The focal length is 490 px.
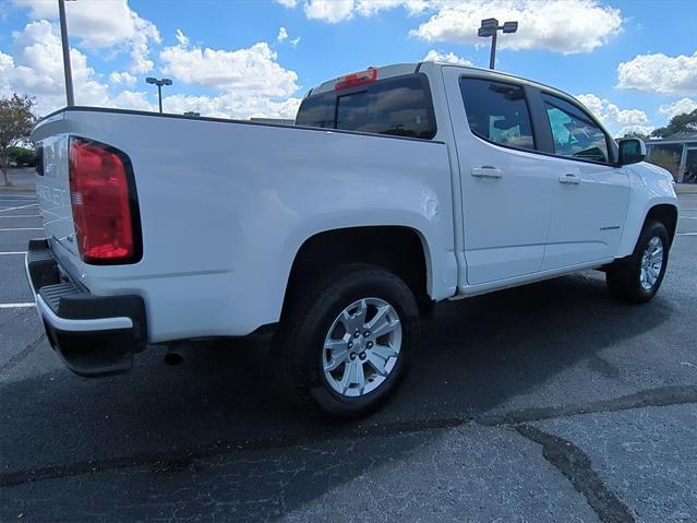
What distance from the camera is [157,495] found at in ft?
7.32

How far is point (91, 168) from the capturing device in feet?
6.36

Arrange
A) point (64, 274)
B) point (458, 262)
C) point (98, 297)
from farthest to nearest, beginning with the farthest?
1. point (458, 262)
2. point (64, 274)
3. point (98, 297)

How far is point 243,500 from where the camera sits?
7.25 feet

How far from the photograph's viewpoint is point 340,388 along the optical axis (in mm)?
2738

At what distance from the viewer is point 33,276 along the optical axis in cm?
287

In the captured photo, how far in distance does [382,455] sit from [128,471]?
125 centimetres

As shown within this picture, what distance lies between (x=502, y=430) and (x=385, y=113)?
7.18 feet

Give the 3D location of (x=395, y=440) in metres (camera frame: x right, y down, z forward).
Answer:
(0.25, 0.97, 2.67)

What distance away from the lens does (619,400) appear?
313 cm

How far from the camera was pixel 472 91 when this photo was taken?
3317 mm

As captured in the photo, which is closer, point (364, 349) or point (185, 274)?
point (185, 274)

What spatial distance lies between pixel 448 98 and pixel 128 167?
2.02 metres

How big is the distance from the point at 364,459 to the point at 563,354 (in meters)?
2.10

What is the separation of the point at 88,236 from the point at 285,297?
97 centimetres

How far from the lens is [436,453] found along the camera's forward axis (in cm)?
256

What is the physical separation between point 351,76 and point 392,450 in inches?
106

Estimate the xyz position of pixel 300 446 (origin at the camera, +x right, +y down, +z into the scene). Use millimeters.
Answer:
(-254, 978, 2623)

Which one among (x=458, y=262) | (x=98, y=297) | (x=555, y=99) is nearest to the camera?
(x=98, y=297)

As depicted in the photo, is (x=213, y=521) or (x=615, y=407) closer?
(x=213, y=521)

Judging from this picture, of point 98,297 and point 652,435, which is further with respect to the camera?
point 652,435

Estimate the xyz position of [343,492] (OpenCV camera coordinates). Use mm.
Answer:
(-25, 1057, 2260)

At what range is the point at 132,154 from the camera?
76.1 inches
